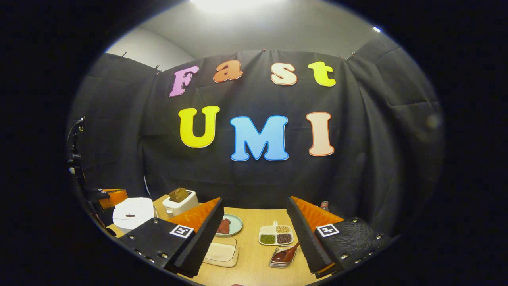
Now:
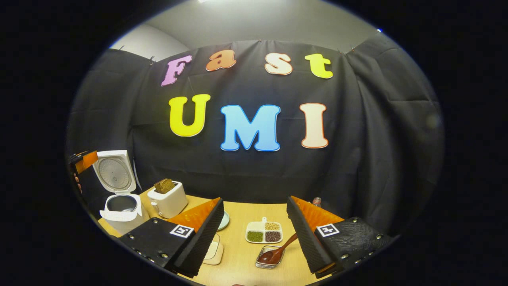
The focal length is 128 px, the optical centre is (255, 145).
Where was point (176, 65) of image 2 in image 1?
[183, 75]
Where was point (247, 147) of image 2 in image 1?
[256, 157]
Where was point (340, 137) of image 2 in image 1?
[345, 143]
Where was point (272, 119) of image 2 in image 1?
[280, 130]
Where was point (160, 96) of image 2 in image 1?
[169, 107]
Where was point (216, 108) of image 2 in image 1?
[225, 120]
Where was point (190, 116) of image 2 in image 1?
[200, 127]
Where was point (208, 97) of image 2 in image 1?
[217, 108]
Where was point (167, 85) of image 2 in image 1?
[176, 96]
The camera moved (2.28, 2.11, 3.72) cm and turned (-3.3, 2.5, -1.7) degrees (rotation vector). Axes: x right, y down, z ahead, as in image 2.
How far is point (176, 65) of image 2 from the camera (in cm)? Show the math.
In image 1: (183, 75)
Lens distortion: too large to triangulate
Depth by eye ≈ 65.9 cm
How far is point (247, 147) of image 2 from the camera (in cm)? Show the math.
In image 1: (256, 157)
Lens distortion: small
Corrected for the turn = (256, 157) rotated by (3.3, -2.5, 1.7) degrees = (250, 150)
Parallax in x = 250 − 247 = 3 px, too small to triangulate
Depth by eye ≈ 68.7 cm
